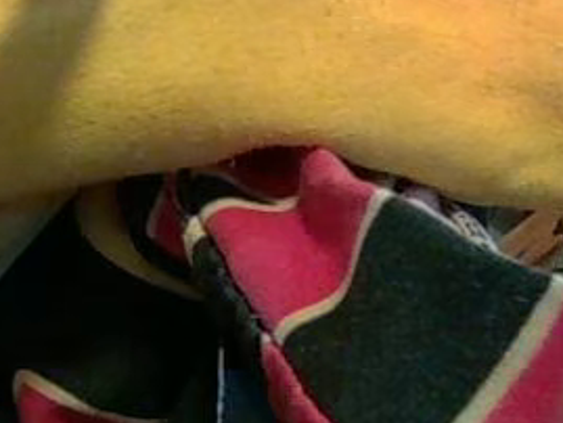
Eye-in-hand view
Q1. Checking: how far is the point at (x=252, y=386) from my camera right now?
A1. About 3.0 inches from the camera.

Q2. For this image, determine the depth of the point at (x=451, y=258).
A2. It's roughly 2.7 inches from the lens.

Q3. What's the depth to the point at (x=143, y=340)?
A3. 4.0 inches or so.

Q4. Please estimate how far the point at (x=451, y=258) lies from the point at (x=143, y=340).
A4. About 1.8 inches apart.

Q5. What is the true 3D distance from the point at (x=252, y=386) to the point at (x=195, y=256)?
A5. Around 0.5 inches.

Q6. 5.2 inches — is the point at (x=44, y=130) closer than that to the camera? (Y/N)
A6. Y.

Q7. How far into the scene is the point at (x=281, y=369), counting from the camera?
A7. About 2.8 inches from the camera.

